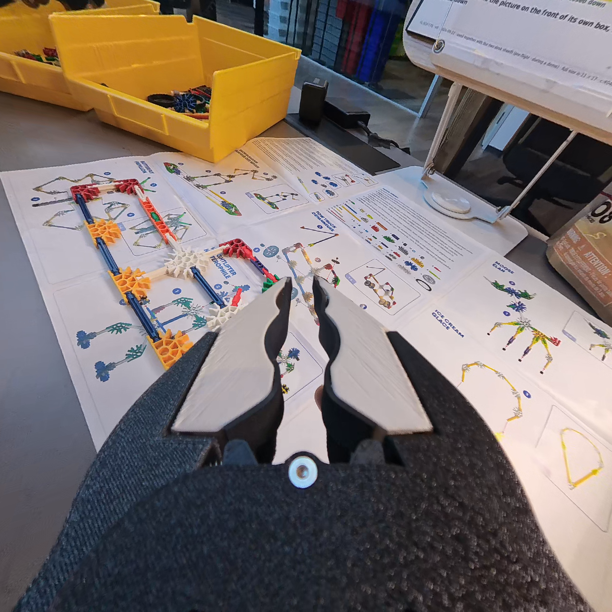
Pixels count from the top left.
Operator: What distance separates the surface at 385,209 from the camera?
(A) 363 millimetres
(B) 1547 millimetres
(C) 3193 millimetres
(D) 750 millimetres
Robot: (A) 363 millimetres
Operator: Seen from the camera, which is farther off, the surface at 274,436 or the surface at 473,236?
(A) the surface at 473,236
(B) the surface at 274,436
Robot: (A) the surface at 473,236
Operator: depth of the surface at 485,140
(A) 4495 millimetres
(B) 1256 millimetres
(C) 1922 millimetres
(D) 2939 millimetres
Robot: (D) 2939 millimetres
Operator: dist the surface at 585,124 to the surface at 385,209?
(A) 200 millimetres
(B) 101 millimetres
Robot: (A) 200 millimetres
